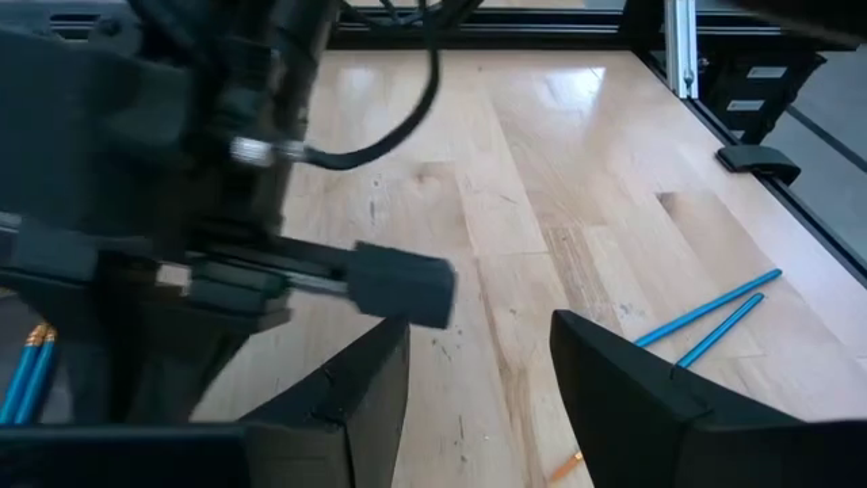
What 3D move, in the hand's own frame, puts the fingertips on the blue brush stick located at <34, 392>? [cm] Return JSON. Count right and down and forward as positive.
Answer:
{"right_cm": -19.0, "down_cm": 7.1, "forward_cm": 6.3}
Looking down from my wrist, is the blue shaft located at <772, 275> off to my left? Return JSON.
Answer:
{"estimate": false}
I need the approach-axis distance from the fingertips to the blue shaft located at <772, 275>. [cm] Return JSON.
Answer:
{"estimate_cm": 14.4}
